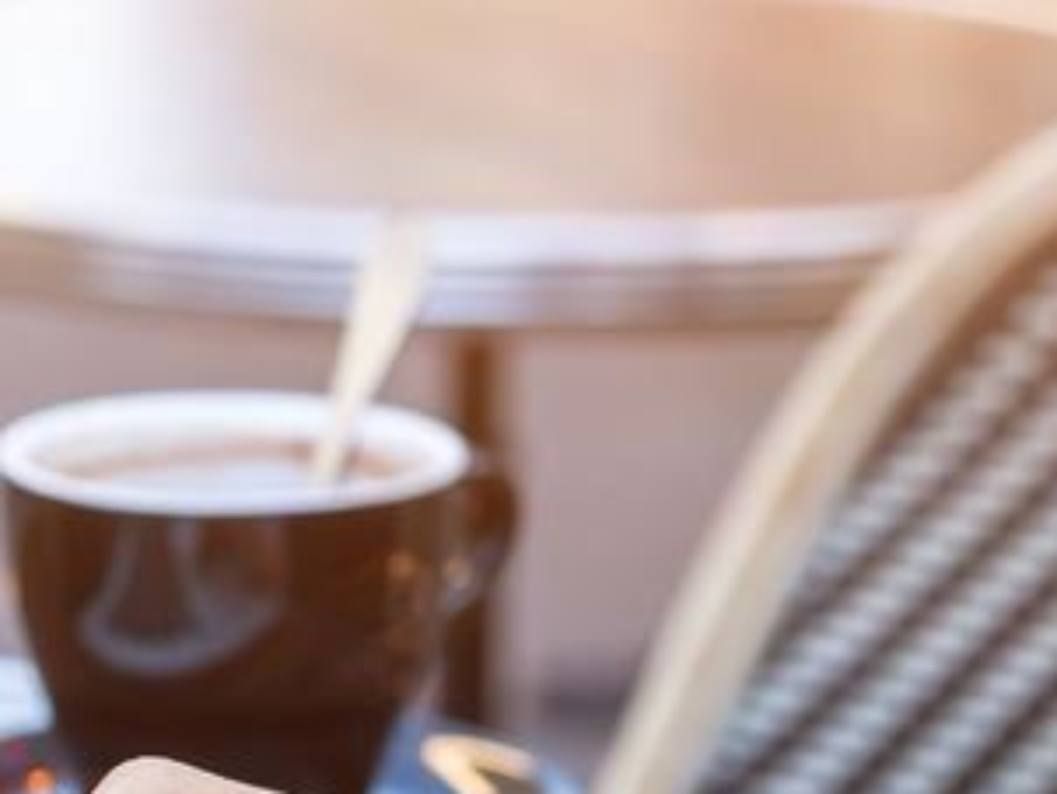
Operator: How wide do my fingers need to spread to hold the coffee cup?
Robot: 3.3 inches
